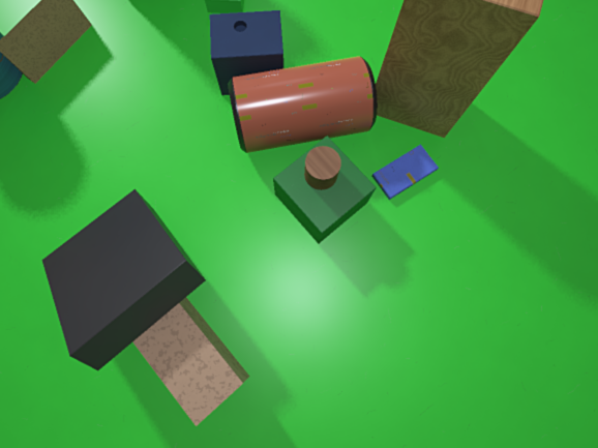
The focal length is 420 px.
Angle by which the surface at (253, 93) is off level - 1°
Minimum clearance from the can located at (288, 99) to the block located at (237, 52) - 0.4 cm
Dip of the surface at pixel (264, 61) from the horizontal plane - 90°
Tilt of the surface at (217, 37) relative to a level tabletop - 0°
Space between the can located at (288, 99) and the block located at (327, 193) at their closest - 0.5 cm
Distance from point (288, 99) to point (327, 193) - 8.4 cm
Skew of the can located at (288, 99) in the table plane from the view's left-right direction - 11°
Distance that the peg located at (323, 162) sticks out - 2.5 cm
